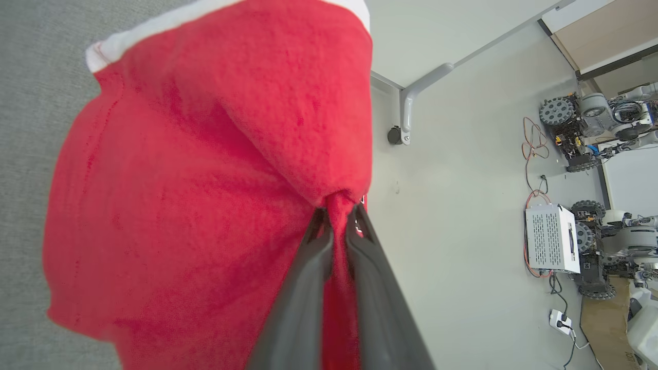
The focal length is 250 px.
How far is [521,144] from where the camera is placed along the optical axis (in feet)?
5.229

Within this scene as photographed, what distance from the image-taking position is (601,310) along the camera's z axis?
1.642 meters

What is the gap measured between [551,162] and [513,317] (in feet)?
4.248

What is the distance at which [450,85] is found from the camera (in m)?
1.253

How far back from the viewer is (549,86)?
2.212m

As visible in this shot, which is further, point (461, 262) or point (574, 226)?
point (574, 226)

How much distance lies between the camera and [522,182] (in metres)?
1.498

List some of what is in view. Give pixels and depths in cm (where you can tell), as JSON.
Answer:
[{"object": "grey table leg", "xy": [407, 110], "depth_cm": 87.3}, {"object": "red garment", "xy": [205, 180]}]

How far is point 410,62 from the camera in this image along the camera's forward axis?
758 mm

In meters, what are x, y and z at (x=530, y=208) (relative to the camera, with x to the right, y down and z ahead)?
(1.128, 0.133, 1.380)

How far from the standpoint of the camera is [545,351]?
1.332 metres

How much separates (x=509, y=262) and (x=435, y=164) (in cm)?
69.1

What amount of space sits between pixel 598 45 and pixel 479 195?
305.0cm

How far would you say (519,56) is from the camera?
1.919 metres

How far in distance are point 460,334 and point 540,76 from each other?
2323 mm

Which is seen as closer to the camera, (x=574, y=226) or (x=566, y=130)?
(x=574, y=226)

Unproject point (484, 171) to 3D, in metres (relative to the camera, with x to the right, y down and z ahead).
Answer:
(0.798, -0.063, 1.279)

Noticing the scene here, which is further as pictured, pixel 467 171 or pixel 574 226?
pixel 574 226
